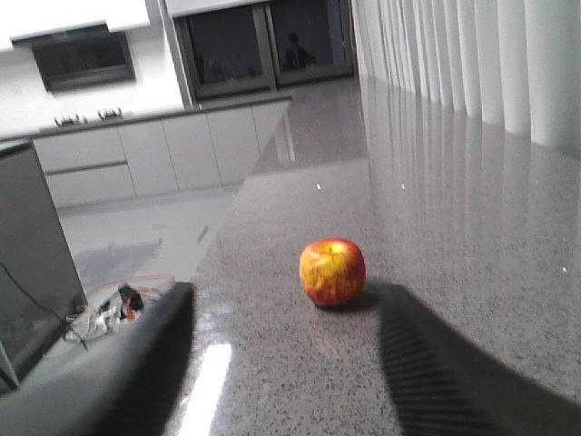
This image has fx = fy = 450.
Q: Ignore everything else; how wide is the apple? Tell me briefly.
A: To grasp the apple, the gripper must open about 0.07 m.
Q: What's the depth to the apple? Tell me briefly.
A: From where the picture was taken, the apple is about 0.45 m away.
